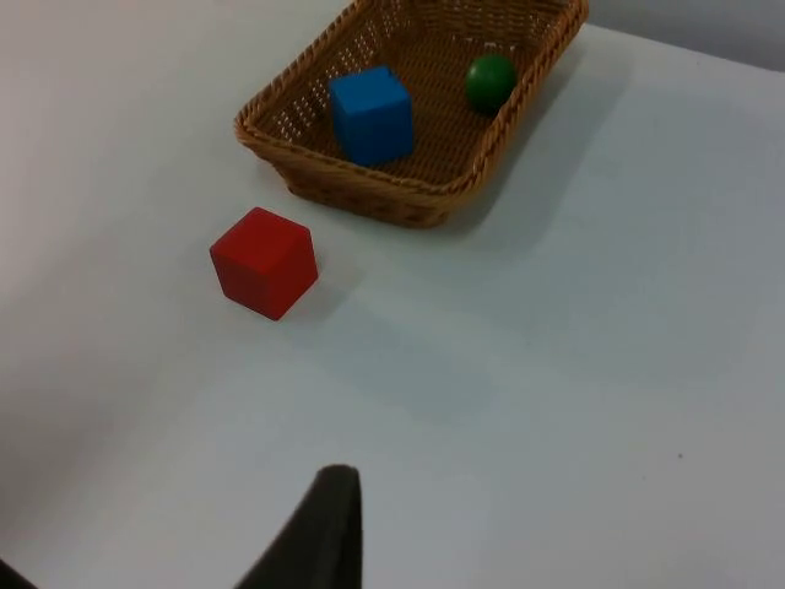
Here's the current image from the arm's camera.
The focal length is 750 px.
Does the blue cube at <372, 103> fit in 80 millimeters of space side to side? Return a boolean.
True

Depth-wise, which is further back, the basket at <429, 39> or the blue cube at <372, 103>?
basket

